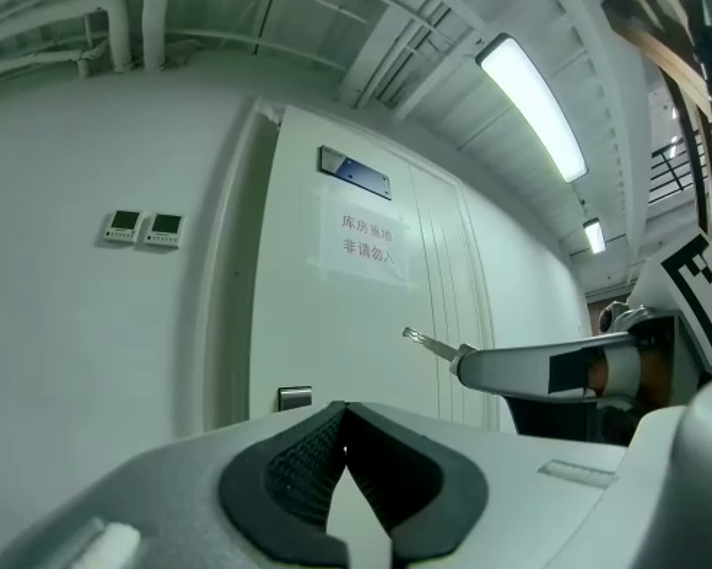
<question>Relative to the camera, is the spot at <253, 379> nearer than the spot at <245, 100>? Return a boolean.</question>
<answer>true</answer>
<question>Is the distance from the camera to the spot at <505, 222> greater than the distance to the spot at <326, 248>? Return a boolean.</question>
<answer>true</answer>
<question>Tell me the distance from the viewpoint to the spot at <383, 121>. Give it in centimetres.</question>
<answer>99.4</answer>
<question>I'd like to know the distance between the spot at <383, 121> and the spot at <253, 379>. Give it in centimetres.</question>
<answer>124.8</answer>
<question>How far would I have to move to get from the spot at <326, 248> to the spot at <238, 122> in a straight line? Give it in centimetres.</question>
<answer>54.0</answer>
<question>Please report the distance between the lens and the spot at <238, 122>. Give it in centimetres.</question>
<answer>57.1</answer>
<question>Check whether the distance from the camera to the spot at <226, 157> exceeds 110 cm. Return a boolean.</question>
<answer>false</answer>
